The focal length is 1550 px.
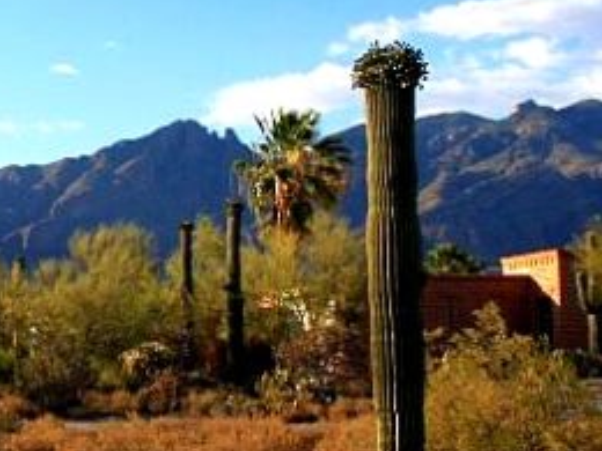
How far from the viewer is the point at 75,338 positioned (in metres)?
31.8

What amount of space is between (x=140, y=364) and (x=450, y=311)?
14.6 m

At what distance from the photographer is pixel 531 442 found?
1682 centimetres

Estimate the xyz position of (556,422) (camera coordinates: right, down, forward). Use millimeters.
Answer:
(2603, 2053, 16992)

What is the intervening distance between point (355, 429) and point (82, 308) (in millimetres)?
14660

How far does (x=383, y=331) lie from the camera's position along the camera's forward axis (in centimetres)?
1248

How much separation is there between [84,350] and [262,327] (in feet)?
16.3

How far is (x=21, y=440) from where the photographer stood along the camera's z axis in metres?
20.0

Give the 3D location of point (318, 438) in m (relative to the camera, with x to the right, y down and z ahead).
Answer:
(0.19, 2.82, 20.94)

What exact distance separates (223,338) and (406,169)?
22.2 meters

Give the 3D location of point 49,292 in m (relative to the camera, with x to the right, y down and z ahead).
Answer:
(-5.53, 1.49, 33.85)

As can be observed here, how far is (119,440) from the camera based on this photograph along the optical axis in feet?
60.1

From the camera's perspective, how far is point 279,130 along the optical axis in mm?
38491

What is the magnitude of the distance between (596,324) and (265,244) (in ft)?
28.5

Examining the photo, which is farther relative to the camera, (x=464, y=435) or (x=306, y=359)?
(x=306, y=359)

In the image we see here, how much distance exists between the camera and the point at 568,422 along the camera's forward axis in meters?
17.0

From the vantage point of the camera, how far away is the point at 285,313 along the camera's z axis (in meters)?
35.3

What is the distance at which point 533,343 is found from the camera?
1824 cm

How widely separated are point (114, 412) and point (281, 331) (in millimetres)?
7090
